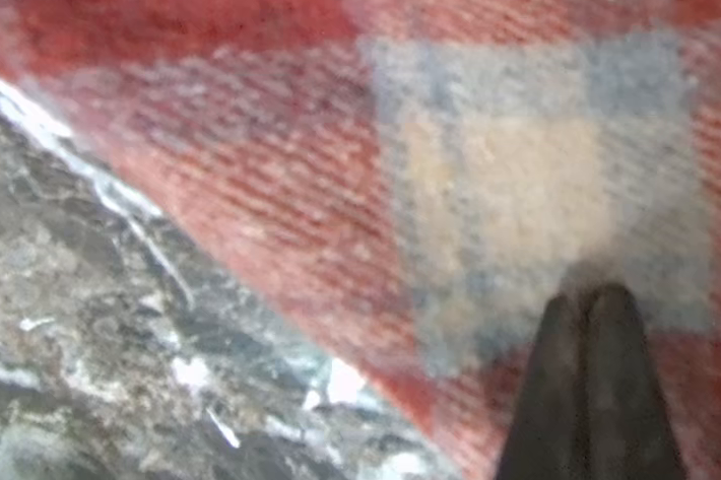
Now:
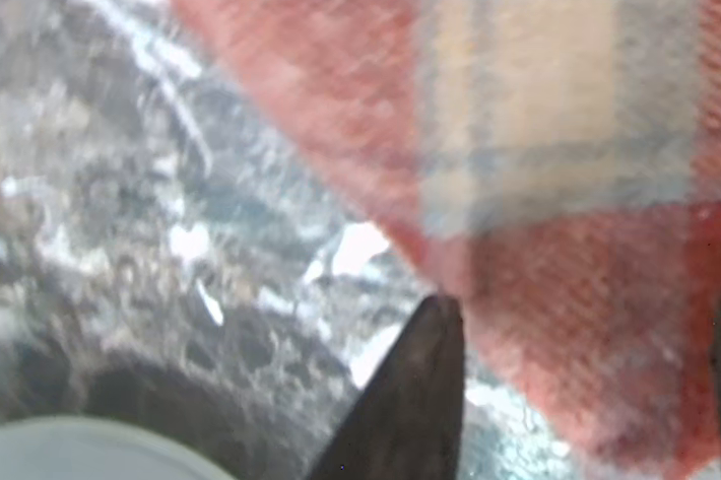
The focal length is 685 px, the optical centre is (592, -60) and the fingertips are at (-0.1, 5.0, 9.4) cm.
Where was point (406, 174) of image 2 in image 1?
[396, 317]
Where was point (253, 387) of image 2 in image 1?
out of view
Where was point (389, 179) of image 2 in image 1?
[378, 327]
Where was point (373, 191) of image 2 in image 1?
[362, 343]
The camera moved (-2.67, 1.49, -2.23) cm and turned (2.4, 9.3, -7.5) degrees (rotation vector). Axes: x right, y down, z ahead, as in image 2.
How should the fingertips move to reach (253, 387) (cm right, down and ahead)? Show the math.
Match in image 1: out of view, so can't triangulate
Estimated depth ≈ 14.3 cm
Right of the camera ≈ -7.1 cm
Down from the camera ≈ 8.8 cm
Offset = (right, down, depth) - fingertips = (-7.1, 8.8, 14.3) - (-0.1, 5.0, 9.4) = (-7.0, 3.8, 4.9) cm
Is that point where the fingertips would close? no
